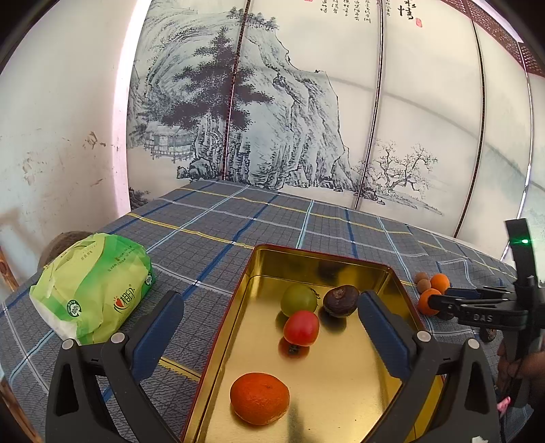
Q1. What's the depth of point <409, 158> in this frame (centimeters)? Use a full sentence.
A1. The z-distance from the camera to point <409, 158> is 60.5 centimeters.

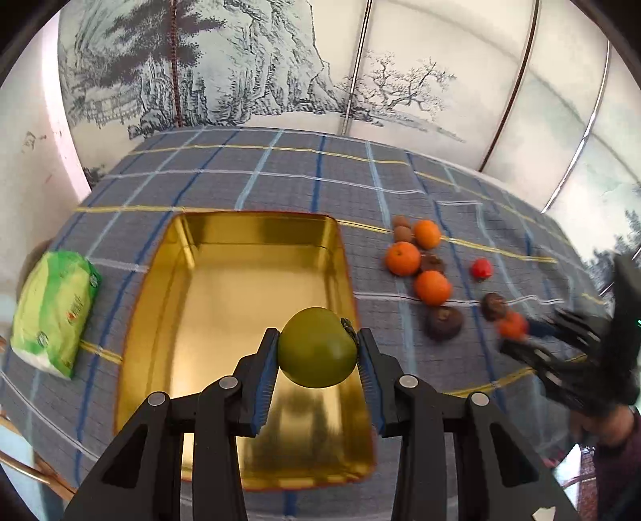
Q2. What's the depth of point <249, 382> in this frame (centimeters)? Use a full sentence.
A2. The z-distance from the camera to point <249, 382> is 7.6 centimeters.

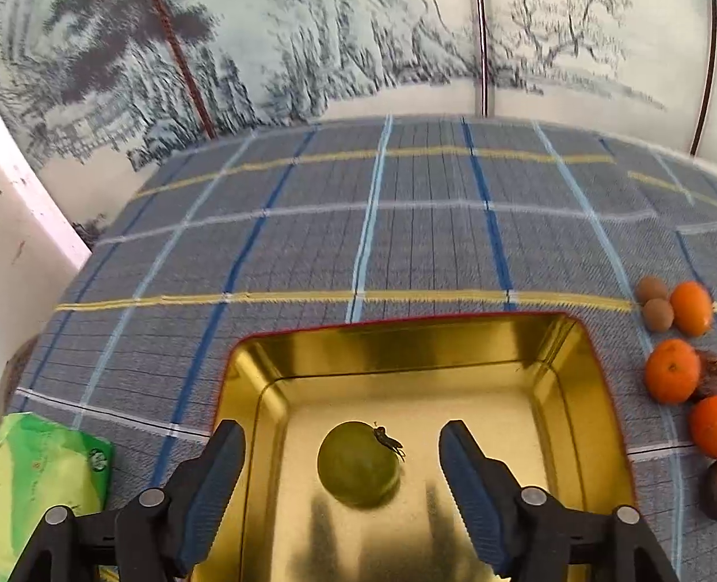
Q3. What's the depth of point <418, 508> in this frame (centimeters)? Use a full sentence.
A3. The z-distance from the camera to point <418, 508> is 14.7 centimeters.

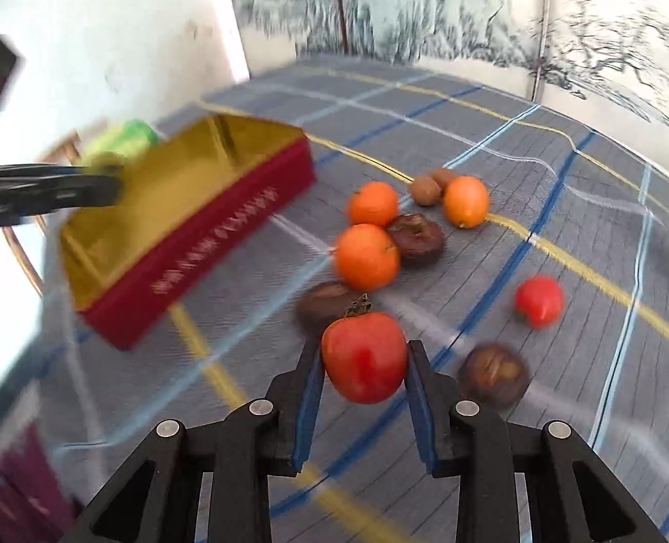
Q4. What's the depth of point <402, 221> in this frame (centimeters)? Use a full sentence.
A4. The z-distance from the camera to point <402, 221> is 20.7 centimeters.

